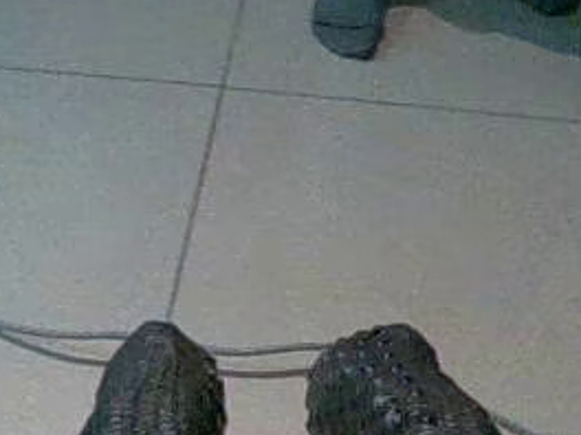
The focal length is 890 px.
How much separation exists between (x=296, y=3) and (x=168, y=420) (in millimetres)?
1214

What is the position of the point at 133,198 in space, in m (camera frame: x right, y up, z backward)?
(-0.182, 0.020, -1.021)

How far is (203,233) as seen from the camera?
995 millimetres

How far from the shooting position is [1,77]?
1.137 meters

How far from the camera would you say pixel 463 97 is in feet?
3.772

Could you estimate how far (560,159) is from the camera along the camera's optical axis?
3.602 ft

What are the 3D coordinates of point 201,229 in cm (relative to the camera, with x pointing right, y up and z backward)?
(-10.1, -1.5, -99.9)

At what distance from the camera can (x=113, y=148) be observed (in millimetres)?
1068

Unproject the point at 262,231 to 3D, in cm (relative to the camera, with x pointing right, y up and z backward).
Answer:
(-3.2, -1.7, -100.1)

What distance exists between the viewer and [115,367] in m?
0.082

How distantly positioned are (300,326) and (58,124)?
0.408m

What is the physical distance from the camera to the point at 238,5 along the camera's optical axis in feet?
4.068

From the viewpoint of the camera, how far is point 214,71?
115.6 centimetres

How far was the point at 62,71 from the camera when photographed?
1146mm
